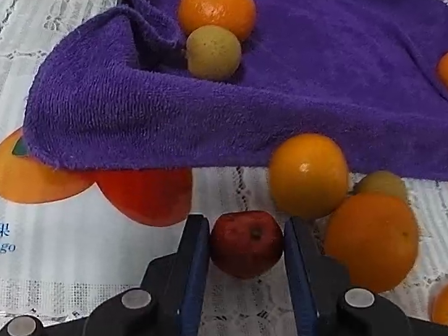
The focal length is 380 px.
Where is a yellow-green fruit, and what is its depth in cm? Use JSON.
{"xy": [212, 47], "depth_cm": 17.1}
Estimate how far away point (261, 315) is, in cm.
12.2
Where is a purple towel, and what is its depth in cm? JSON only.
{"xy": [345, 45], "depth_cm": 26.5}
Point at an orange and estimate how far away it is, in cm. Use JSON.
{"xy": [373, 232], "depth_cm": 12.7}
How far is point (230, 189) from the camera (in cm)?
15.5
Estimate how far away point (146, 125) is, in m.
0.134
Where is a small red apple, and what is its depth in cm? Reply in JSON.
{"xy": [246, 241], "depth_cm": 10.9}
